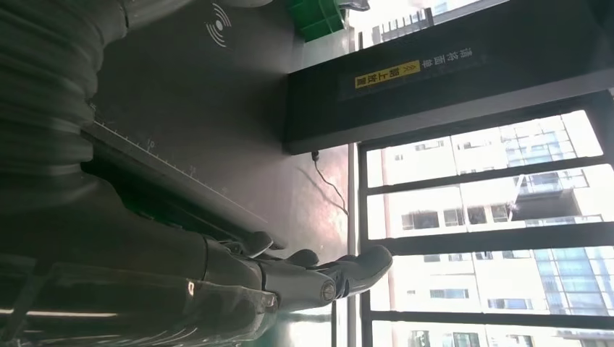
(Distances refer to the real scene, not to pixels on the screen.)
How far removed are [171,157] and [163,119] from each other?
0.033 meters

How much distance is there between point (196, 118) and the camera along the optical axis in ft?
1.003

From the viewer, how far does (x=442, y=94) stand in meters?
0.375

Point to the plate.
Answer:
(203,94)

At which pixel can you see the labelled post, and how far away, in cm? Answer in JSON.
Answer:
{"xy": [449, 79], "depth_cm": 37.7}

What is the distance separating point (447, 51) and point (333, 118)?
0.168 metres

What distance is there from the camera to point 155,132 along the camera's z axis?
25.6cm

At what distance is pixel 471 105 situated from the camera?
0.360m

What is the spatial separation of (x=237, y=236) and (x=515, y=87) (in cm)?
34.9

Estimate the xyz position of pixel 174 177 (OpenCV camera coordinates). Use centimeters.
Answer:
(-11.3, 0.0, 26.8)

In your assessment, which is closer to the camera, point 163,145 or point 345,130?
point 163,145

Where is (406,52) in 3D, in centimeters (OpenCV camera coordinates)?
(13.6, -17.0, 42.1)

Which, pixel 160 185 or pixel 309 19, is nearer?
pixel 160 185

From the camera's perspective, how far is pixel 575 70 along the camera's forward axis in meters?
0.314

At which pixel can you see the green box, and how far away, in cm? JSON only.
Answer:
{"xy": [315, 18], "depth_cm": 59.9}

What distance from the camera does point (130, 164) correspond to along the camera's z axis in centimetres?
23.2

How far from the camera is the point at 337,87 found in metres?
0.463

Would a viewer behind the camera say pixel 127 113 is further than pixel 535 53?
No

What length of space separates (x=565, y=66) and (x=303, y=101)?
322mm

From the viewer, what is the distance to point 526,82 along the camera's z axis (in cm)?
33.3
